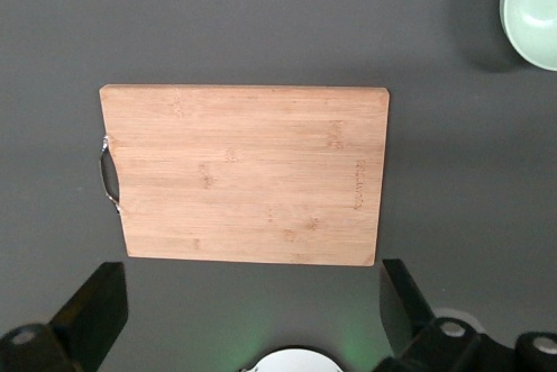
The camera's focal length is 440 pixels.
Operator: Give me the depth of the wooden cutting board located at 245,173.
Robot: Roughly 52.6 cm
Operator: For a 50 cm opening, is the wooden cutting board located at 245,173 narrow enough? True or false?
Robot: True
